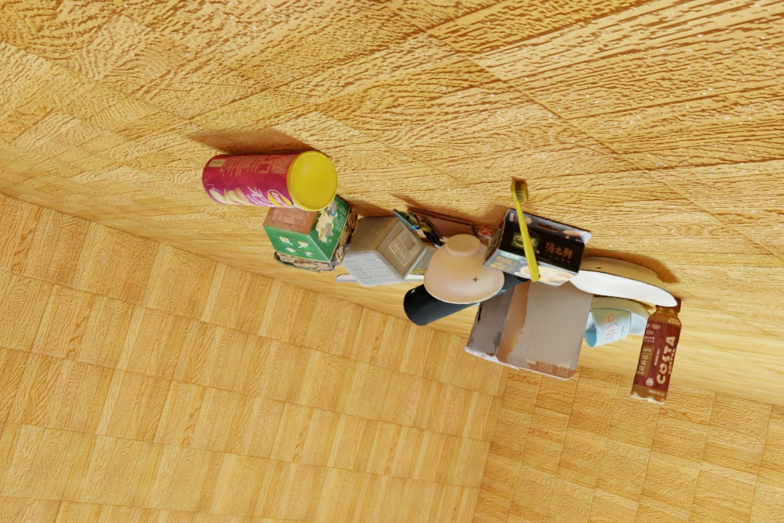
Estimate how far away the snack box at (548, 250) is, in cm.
94.7
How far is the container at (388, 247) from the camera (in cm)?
114.6
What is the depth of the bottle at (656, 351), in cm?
118.5
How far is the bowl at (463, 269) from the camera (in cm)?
102.9
